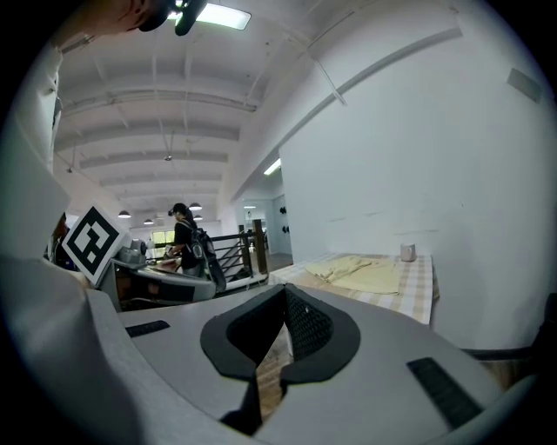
the pants at (361, 270) distance from lens	0.58m
dist the pants at (361, 270) to the point at (361, 209)	0.46m
the point at (272, 237) depth (from camera)	5.11m
the point at (243, 191)/the point at (261, 99) farther from lens	the point at (243, 191)
depth reading for the point at (246, 249)	2.61m
the point at (394, 201) camera depth	0.67m
the point at (361, 209) depth value	0.86m
the point at (261, 99) → the point at (243, 191) length	2.18m
